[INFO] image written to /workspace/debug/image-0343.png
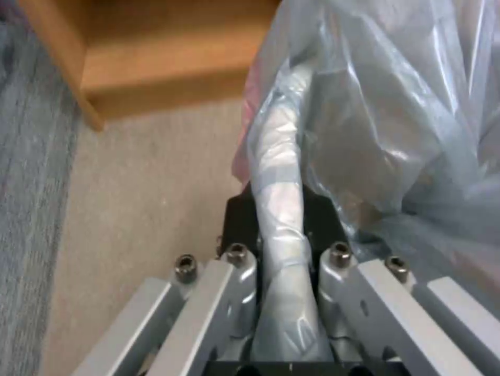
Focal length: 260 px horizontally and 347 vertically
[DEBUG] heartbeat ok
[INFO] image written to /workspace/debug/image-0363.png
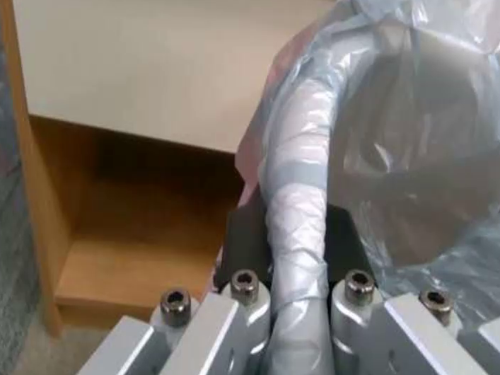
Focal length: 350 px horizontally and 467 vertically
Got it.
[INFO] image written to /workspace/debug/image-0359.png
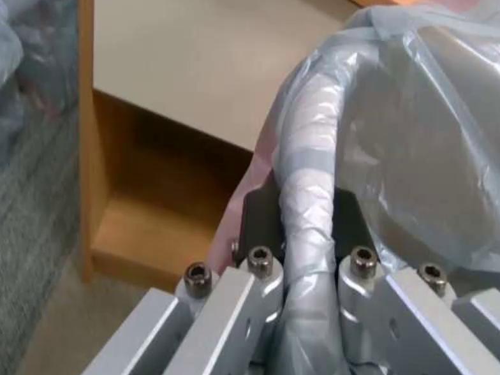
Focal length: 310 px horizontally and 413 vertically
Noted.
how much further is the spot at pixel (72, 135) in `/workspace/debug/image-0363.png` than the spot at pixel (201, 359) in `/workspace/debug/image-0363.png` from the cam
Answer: 38 centimetres
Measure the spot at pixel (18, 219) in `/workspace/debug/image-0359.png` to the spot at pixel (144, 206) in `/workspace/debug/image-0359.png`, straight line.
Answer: 19 centimetres
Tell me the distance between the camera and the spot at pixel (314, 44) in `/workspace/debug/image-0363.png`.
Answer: 13 centimetres
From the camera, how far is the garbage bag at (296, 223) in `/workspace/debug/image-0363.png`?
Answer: 10 centimetres
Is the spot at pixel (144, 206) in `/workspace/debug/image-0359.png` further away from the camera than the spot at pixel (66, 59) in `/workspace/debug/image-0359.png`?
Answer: nope
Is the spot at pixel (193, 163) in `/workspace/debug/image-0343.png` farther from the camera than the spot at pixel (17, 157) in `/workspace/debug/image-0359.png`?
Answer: nope
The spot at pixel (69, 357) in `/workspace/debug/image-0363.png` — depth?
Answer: 46 centimetres
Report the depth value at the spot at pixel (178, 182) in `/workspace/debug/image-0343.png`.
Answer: 40 centimetres
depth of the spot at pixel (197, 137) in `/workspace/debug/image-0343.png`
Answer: 44 centimetres
